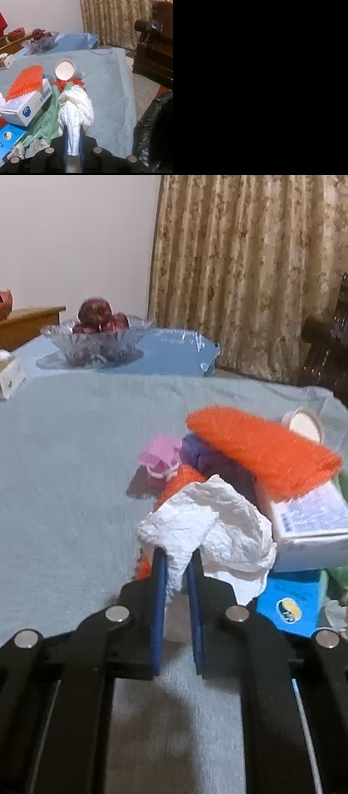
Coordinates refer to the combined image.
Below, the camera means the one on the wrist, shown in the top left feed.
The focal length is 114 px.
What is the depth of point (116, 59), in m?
0.333
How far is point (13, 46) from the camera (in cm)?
115.3
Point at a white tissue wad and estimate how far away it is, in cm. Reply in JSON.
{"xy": [76, 110], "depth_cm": 12.6}
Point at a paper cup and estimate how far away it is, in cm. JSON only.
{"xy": [64, 69], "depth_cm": 26.6}
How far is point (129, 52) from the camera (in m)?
1.680
